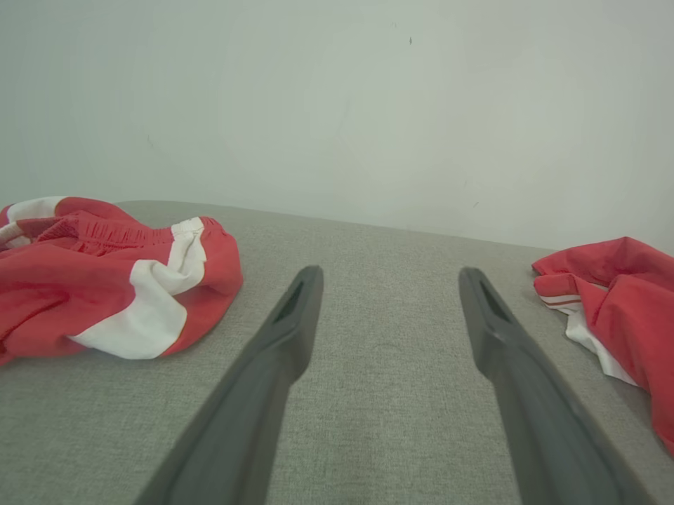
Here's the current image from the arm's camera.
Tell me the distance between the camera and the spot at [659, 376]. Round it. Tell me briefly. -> Roughly 21 cm from the viewpoint.
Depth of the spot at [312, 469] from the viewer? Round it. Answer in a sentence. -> I'd estimate 18 cm.
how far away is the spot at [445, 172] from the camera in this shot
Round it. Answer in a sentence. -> The depth is 61 cm.
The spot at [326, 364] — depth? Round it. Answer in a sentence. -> It's about 24 cm away.
